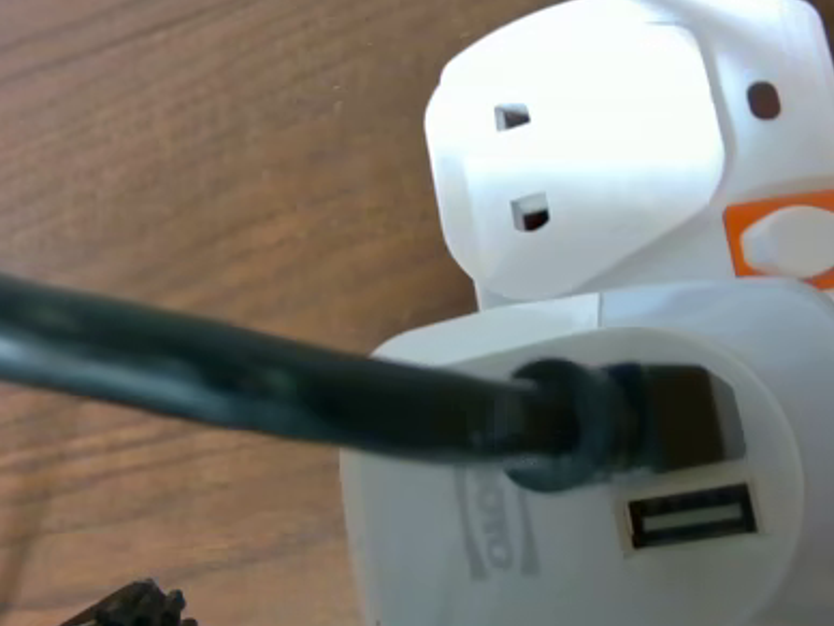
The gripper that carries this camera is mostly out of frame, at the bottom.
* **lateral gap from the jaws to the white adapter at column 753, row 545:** right 3 cm
